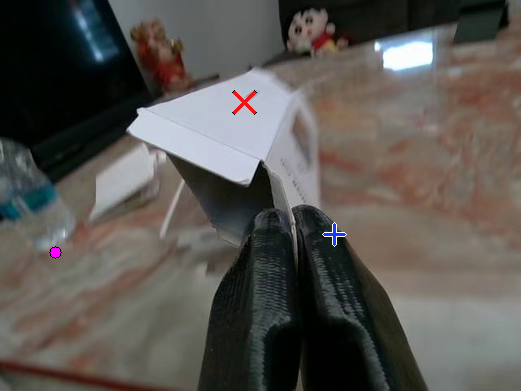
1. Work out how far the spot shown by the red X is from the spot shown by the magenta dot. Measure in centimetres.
28.0 centimeters.
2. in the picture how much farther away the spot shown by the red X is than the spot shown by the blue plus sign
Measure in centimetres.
10.9 centimeters.
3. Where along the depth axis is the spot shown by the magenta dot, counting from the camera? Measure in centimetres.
34.1 centimeters.
